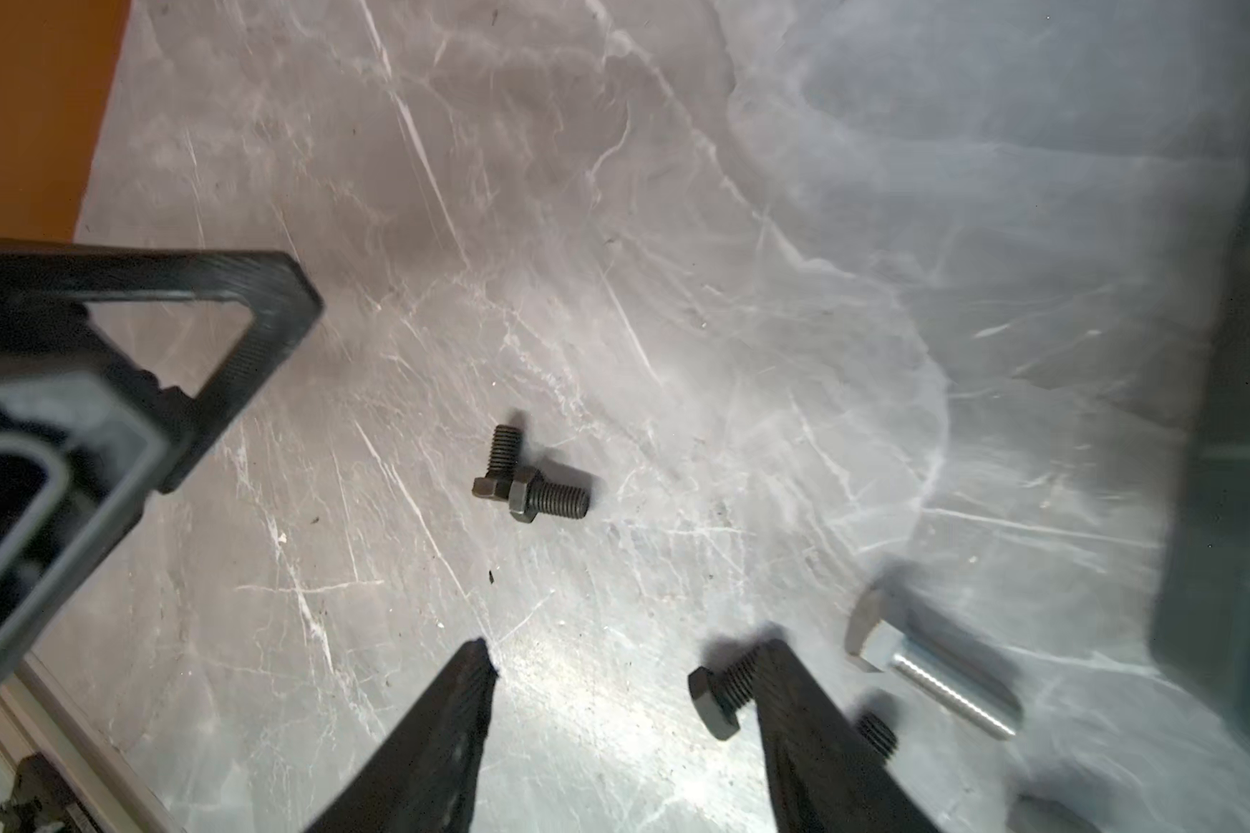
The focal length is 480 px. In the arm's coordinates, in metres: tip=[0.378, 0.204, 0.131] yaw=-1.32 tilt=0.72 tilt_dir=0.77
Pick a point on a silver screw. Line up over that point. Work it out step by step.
Silver screw: at (932, 673)
Going straight down, the gripper lands at: (729, 558)
Offset right in the picture ≈ 0.067 m
Offset up in the picture ≈ -0.028 m
Picture right, in the arm's axes = (cos(yaw), sin(yaw)) = (cos(-1.32), sin(-1.32)) = (0.248, -0.969)
Picture up, in the arm's axes = (-sin(yaw), cos(yaw)) = (0.969, 0.248)
Move = offset right × picture right + offset up × picture up = 0.067 × (0.248, -0.969) + (-0.028) × (0.969, 0.248) = (-0.011, -0.072) m
Goal = tip + move = (0.378, 0.204) + (-0.011, -0.072) = (0.367, 0.132) m
Distance to move = √((-0.011)² + (-0.072)²) = 0.073 m
Lined up already (within 0.02 m)? 0.073 ≥ 0.02, so no
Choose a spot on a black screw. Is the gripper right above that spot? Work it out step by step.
Black screw: at (717, 699)
Going straight down, the gripper lands at: (729, 558)
Offset right in the picture ≈ -0.003 m
Offset up in the picture ≈ -0.045 m
Picture right, in the arm's axes = (cos(yaw), sin(yaw)) = (cos(-1.32), sin(-1.32)) = (0.248, -0.969)
Picture up, in the arm's axes = (-sin(yaw), cos(yaw)) = (0.969, 0.248)
Move = offset right × picture right + offset up × picture up = -0.003 × (0.248, -0.969) + (-0.045) × (0.969, 0.248) = (-0.044, -0.008) m
Goal = tip + move = (0.378, 0.204) + (-0.044, -0.008) = (0.334, 0.196) m
Distance to move = √((-0.044)² + (-0.008)²) = 0.045 m
Lined up (within 0.02 m)? 0.045 ≥ 0.02, so no
